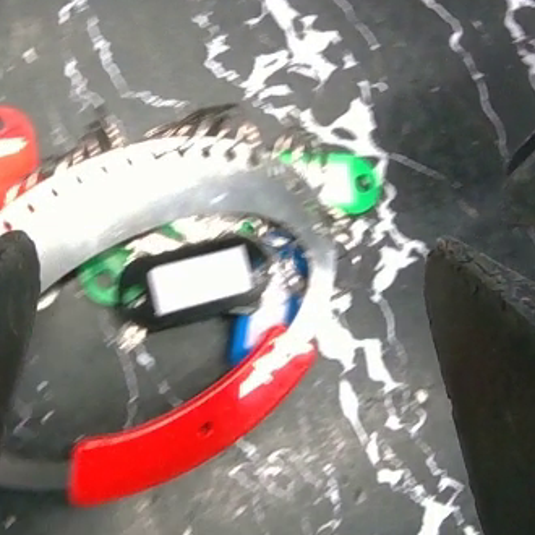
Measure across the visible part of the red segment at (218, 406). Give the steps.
Real size ≈ 8.2 cm
Edges: (69, 494), (313, 351)
Size in the image = √((313 - 69)² + (494 - 351)²) = 283 px
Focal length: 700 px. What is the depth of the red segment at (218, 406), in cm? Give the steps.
Distance from the camera = focal length × real size / size in the image = 700 × 8.2 / 283 = 20.3 cm
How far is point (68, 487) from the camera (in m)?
0.196
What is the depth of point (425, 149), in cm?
26.3
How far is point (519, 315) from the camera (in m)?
0.099
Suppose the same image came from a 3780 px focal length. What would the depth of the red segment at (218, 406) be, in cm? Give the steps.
Distance from the camera = focal length × real size / size in the image = 3780 × 8.2 / 283 = 109.5 cm
